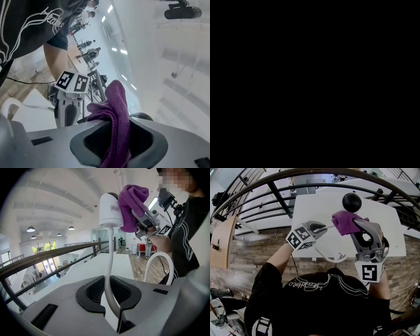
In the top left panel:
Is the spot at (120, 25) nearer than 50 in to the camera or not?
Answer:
No
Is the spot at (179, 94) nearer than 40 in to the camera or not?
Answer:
No
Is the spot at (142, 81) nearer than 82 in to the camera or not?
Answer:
No
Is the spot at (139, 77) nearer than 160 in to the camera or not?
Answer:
Yes
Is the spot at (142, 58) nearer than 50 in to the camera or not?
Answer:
No
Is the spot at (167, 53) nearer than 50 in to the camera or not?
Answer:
No
